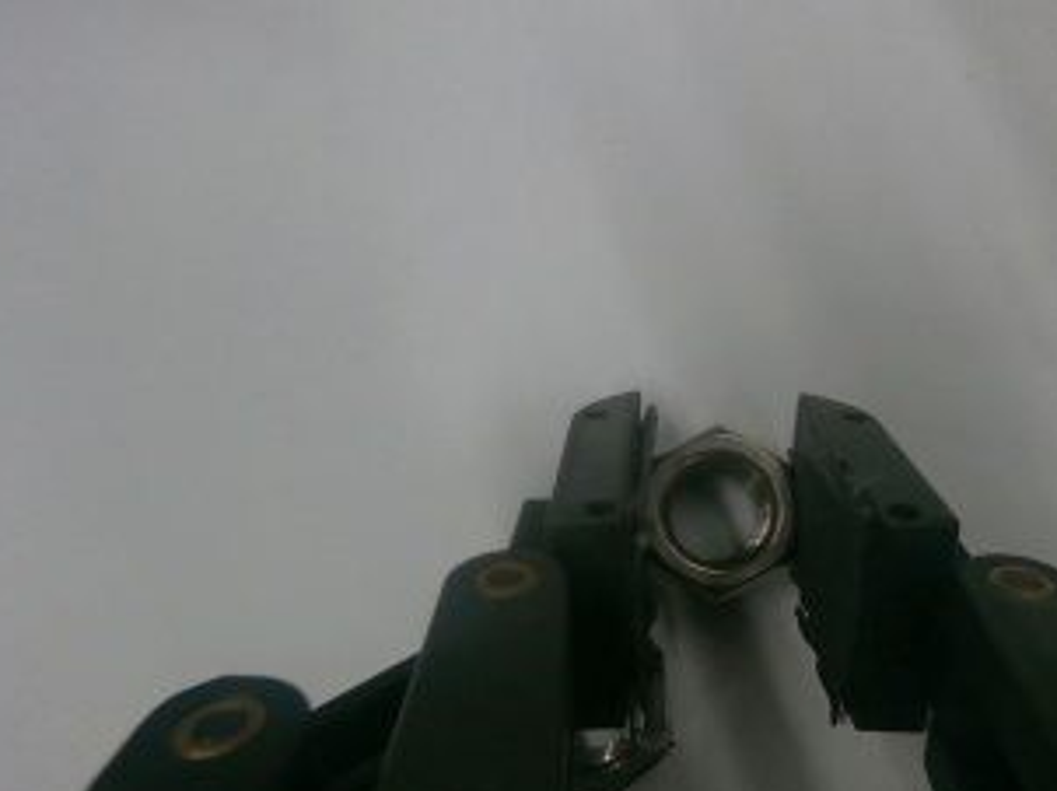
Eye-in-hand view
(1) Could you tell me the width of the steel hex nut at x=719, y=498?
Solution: 18 mm
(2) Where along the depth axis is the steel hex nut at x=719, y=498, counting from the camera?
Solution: 94 mm
